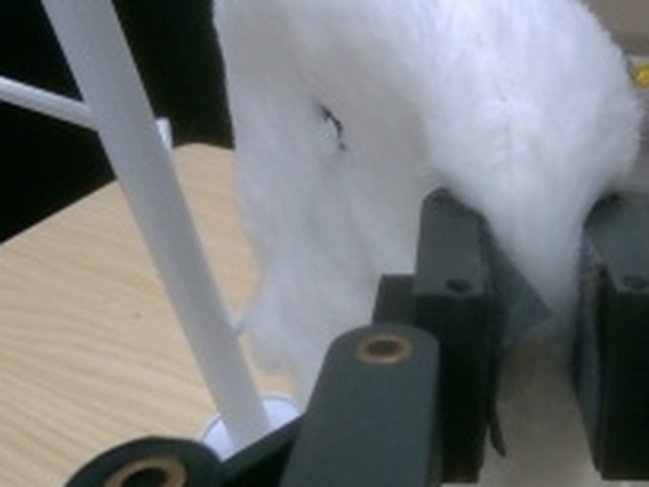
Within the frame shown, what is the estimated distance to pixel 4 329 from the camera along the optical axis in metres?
0.511

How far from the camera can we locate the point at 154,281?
20.50 inches

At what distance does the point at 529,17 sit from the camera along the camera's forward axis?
0.087 metres

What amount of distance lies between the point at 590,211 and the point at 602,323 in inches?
0.78

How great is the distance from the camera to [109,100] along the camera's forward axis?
0.838 ft

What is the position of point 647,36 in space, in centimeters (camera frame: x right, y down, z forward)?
(72.1, -46.4, 142.5)

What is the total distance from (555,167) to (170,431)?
13.67 inches

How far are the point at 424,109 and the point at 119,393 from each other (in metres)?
0.376

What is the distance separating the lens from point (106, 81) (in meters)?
0.252

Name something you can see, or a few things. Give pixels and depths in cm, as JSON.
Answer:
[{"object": "pole", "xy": [125, 144], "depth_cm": 26.4}, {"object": "fluffy lid", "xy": [421, 81], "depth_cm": 9.1}]

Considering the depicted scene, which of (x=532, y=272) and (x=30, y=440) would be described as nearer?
(x=532, y=272)

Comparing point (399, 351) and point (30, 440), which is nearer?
point (399, 351)

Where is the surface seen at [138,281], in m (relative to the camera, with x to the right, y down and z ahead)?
(-0.127, 0.026, 0.525)

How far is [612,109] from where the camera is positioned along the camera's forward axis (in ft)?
0.288

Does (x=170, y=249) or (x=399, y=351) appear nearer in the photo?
(x=399, y=351)

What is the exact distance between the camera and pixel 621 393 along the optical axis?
0.244 feet

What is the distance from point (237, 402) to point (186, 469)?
280 mm

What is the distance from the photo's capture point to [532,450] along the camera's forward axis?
97 millimetres
